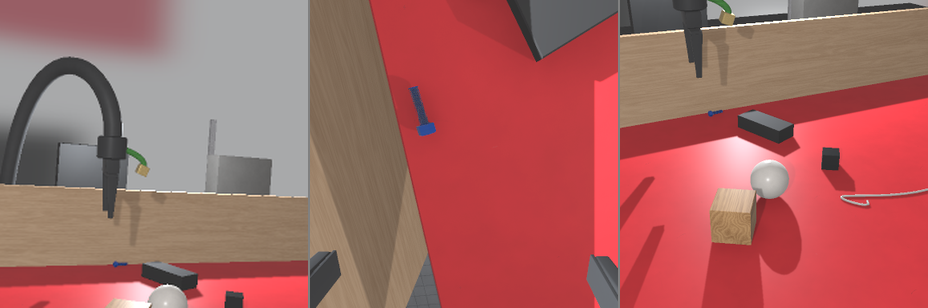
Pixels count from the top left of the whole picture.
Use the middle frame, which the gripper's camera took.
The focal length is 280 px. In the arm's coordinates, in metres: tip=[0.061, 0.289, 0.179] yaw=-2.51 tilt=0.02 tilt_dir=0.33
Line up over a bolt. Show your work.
Bolt: pixel (422, 115)
Spot straight below the gripper: (480, 169)
Error right in the image ≈ -0.044 m
Error up in the image ≈ 0.045 m
Image right, in the arm's axes = (cos(yaw), sin(yaw)) = (cos(-2.51), sin(-2.51)) = (-0.807, -0.590)
Image up, in the arm's axes = (-sin(yaw), cos(yaw)) = (0.590, -0.807)
Move = error right × image right + error up × image up = -0.044 × (-0.807, -0.590) + 0.045 × (0.590, -0.807) = (0.062, -0.010) m
Goal = tip + move = (0.061, 0.289) + (0.062, -0.010) = (0.123, 0.279) m
Distance to move = √(0.062² + (-0.010)²) = 0.063 m
Lined up already (within 0.02 m)? 0.063 ≥ 0.02, so no
